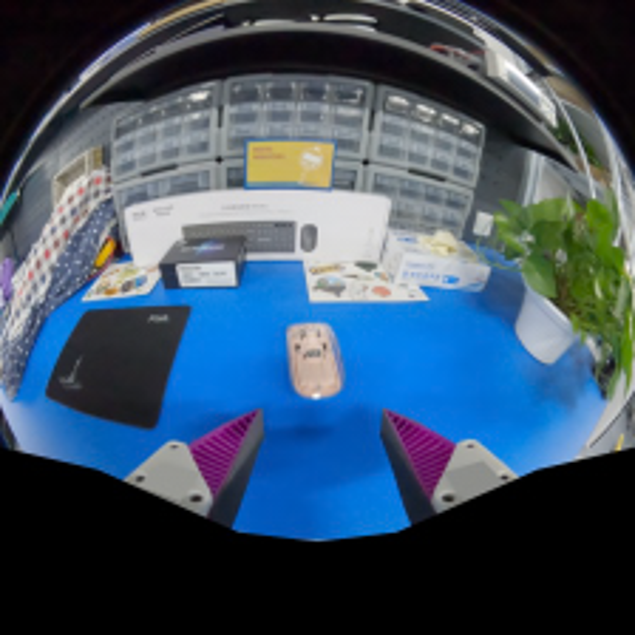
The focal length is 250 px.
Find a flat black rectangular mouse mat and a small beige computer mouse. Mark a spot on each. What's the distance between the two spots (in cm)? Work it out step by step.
Flat black rectangular mouse mat: at (120, 361), depth: about 24.8 cm
Small beige computer mouse: at (316, 358), depth: about 27.2 cm
Difference in the image plane: about 26.4 cm
Depth difference = 27.2 - 24.8 = 2.4 cm
Total distance = sqrt(difference in the image plane^2 + depth difference^2) = sqrt(26.4^2 + 2.4^2) = 26.5 cm
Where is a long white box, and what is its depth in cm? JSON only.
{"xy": [256, 233], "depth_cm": 43.2}
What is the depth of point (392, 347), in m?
0.318
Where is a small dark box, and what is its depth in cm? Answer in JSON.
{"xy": [205, 267], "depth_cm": 36.6}
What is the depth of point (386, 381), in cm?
27.3
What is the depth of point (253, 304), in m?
0.367
